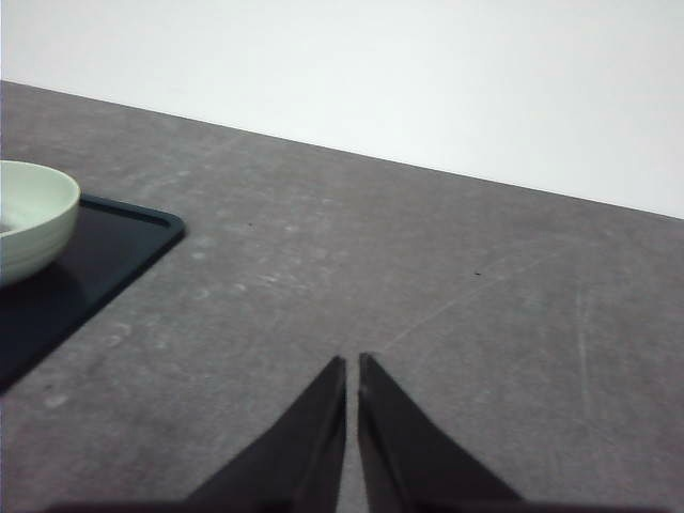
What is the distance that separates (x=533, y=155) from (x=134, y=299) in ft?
1.842

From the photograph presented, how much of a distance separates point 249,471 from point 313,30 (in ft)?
2.211

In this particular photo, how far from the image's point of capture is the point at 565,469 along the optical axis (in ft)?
0.913

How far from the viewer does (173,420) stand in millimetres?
265

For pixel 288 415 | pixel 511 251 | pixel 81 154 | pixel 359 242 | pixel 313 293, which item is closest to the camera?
pixel 288 415

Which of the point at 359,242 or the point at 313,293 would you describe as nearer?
the point at 313,293

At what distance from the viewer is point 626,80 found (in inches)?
24.55

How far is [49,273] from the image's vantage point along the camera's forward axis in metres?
0.353

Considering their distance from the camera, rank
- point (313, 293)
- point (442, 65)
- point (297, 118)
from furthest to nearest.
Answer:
1. point (297, 118)
2. point (442, 65)
3. point (313, 293)

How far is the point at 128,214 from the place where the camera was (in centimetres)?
44.4

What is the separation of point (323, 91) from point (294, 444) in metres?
0.666

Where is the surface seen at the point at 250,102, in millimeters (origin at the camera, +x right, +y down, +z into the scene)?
(-148, -226, 715)

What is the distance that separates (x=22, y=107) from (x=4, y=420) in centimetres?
58.0

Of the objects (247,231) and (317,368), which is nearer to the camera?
(317,368)

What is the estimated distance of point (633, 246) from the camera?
0.584 metres

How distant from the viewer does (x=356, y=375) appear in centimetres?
31.6

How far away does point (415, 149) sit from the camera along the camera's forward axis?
708mm

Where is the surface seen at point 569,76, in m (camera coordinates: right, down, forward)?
(0.283, -0.233, 0.632)

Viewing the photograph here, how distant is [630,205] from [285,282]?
0.551 metres

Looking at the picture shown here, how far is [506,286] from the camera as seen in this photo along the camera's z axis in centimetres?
44.9

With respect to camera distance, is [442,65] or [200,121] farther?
[200,121]

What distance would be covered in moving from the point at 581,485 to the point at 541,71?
53.2 cm

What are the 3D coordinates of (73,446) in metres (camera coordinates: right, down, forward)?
(-0.139, 0.095, 0.242)
